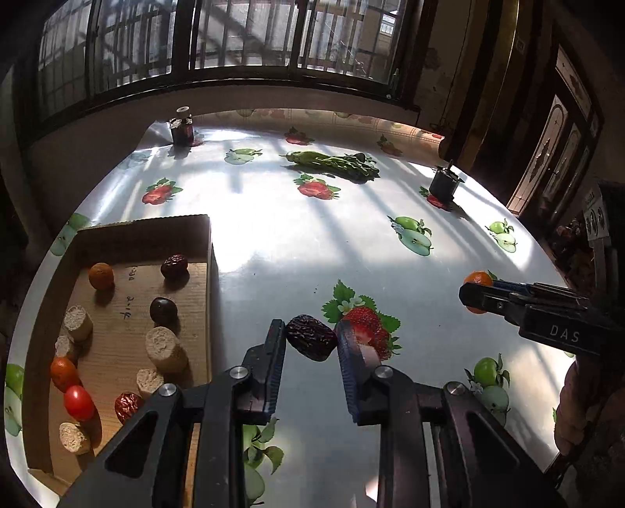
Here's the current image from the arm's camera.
how far away is the surface at (508, 259) from the camera in this shot
Tell me briefly.
The camera is 348 mm from the surface at (508, 259).
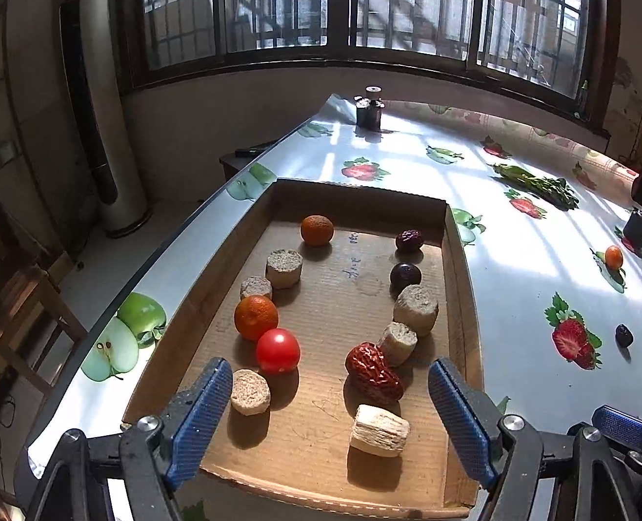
how far away is the surface at (195, 505) from the camera in this shot
Tell me briefly.
The camera is 124 mm from the surface at (195, 505).
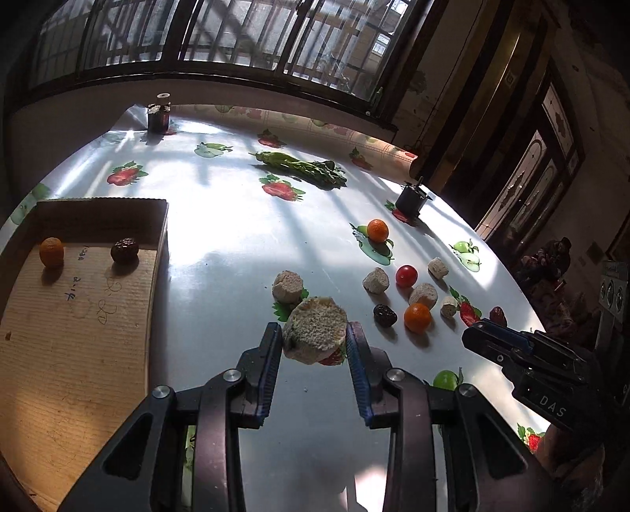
how far away is the surface at (381, 86) from the camera in this shot
Tell me briefly.
The camera is 1106 mm from the surface at (381, 86).
